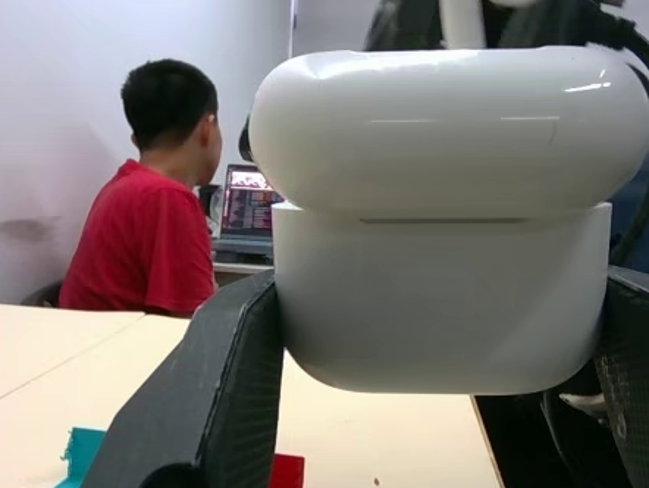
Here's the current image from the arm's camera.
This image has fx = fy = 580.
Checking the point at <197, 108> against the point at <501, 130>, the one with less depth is the point at <501, 130>.
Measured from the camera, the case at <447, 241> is three inches away.
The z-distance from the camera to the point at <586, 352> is three inches.
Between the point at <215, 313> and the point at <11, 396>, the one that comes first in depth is the point at <215, 313>.
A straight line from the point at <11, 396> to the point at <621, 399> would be twenty inches long.
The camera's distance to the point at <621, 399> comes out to three inches.
